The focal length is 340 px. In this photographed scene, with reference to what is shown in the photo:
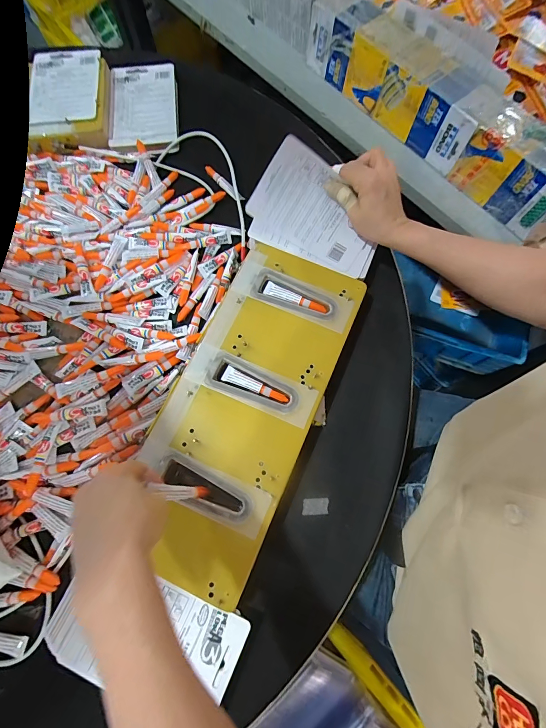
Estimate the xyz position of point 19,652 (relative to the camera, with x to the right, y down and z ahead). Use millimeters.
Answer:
(-270, 307, 362)

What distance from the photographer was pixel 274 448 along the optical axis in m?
0.391

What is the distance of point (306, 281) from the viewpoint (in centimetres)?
45.4

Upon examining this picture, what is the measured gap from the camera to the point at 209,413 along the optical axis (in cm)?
40.4

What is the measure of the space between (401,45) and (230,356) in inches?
21.41

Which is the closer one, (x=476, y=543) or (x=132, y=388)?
(x=476, y=543)

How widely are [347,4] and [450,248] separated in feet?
1.526

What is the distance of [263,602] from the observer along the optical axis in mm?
383

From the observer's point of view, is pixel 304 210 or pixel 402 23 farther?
pixel 402 23

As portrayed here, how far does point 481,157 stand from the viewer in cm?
48.9

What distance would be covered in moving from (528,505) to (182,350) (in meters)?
0.384

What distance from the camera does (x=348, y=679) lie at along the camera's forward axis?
0.455m

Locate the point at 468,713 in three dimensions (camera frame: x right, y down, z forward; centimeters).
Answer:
(10.7, 19.2, 18.6)

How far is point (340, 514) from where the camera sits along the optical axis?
40.8 cm

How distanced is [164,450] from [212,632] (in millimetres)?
191

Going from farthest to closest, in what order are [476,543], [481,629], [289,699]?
[289,699] → [476,543] → [481,629]

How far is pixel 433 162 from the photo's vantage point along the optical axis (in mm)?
548

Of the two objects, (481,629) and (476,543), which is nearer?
(481,629)

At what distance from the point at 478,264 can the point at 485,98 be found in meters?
0.289

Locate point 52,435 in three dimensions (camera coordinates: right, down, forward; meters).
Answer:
(-0.266, 0.087, 0.410)

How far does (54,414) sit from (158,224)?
298 mm

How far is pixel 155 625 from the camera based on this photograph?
0.200 metres

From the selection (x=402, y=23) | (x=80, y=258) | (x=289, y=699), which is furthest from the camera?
(x=402, y=23)
